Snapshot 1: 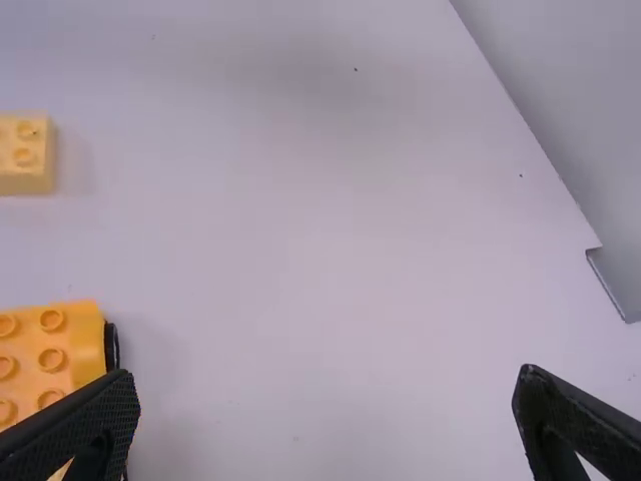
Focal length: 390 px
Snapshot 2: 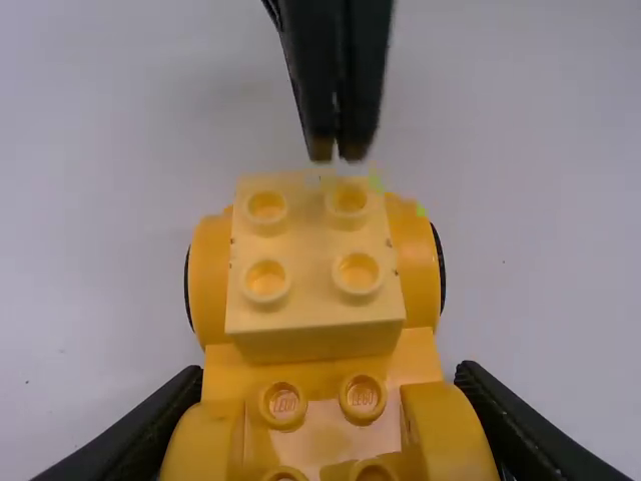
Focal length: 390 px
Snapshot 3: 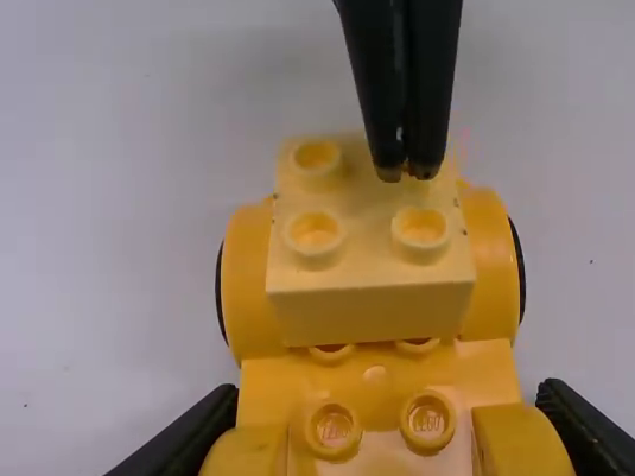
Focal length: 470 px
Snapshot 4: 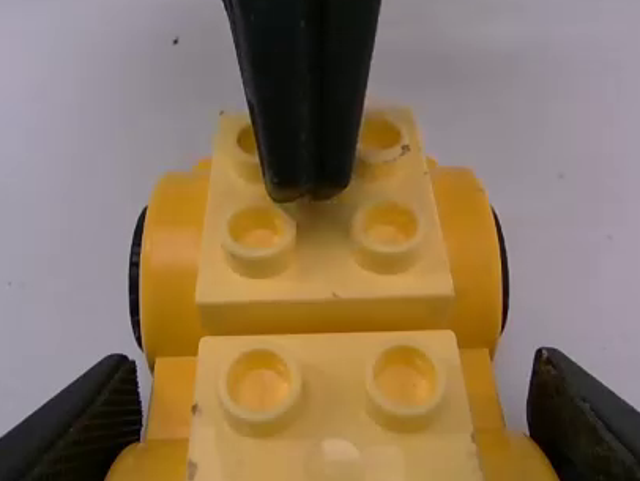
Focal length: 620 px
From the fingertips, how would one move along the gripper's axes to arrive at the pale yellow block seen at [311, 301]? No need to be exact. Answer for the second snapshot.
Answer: 4 mm to the left, 33 mm up, 12 mm back.
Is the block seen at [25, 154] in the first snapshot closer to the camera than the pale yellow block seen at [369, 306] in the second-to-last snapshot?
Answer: No.
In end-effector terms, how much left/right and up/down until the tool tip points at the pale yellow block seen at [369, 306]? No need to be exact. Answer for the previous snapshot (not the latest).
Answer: 3 mm to the left, 31 mm up.
